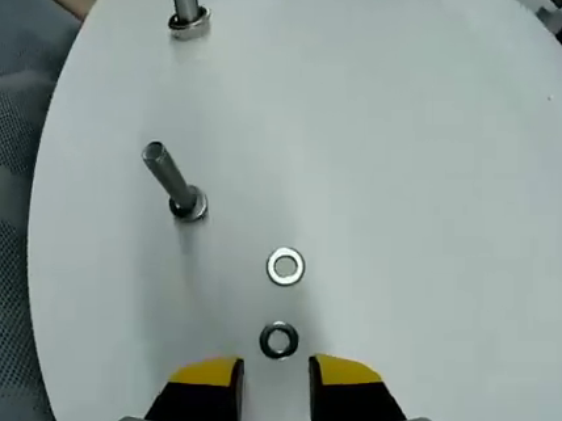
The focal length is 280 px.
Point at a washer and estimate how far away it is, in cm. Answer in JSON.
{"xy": [285, 268], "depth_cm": 14.5}
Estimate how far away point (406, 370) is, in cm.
13.0
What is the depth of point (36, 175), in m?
0.160
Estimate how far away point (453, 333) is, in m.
0.134
